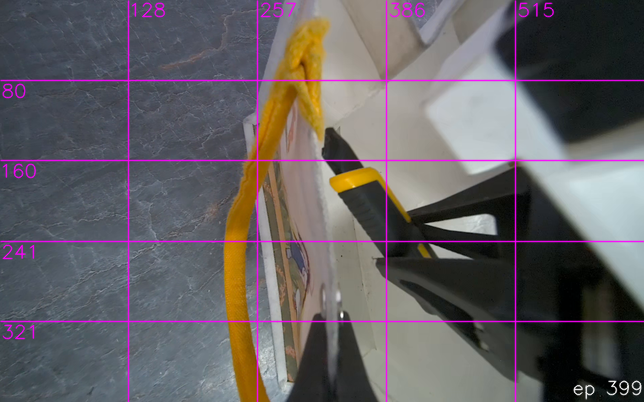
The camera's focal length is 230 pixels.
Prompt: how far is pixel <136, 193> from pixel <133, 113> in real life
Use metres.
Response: 0.086 metres

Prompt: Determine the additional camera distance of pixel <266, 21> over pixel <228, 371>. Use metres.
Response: 0.054 metres

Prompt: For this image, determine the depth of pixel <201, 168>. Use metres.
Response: 0.273 metres

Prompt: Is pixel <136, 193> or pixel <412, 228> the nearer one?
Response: pixel <412, 228>

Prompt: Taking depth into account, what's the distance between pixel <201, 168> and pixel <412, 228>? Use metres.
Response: 0.248 metres

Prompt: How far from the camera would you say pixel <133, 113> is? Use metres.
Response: 0.256 metres

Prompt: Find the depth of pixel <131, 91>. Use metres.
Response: 0.257 metres

